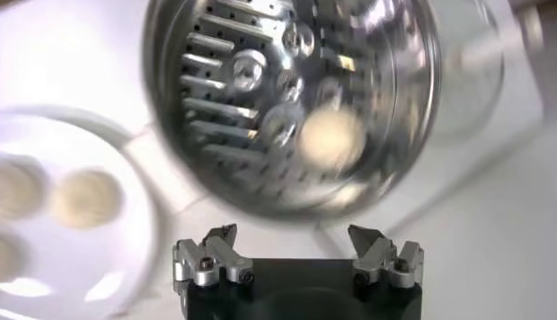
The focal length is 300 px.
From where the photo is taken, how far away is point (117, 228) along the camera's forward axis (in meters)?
0.44

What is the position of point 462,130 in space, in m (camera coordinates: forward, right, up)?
(0.589, 0.372, 0.059)

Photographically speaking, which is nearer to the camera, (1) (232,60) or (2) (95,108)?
(1) (232,60)

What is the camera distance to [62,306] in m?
0.43

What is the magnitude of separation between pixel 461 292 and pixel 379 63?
0.54 m

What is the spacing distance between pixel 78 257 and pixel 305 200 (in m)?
0.35

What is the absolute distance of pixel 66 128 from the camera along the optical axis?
0.40 meters

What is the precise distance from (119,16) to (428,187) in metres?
0.61

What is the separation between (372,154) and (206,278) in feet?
0.91

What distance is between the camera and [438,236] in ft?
1.95

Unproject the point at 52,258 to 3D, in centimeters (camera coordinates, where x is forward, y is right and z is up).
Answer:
(42.3, -32.7, -14.2)

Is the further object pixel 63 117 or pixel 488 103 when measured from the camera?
pixel 488 103

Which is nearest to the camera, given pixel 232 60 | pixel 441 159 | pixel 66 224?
pixel 232 60

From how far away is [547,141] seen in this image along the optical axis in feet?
2.14

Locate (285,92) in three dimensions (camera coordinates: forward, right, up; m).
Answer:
(0.346, 0.008, 0.079)

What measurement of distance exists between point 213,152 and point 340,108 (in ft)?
0.53

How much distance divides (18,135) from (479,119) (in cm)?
79.1

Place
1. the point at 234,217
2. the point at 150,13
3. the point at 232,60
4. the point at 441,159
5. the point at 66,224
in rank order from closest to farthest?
the point at 150,13
the point at 232,60
the point at 66,224
the point at 234,217
the point at 441,159

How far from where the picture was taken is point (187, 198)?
282 millimetres

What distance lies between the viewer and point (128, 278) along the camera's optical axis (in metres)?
0.44

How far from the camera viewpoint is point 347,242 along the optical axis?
54.1 centimetres

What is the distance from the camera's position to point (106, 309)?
17.18 inches
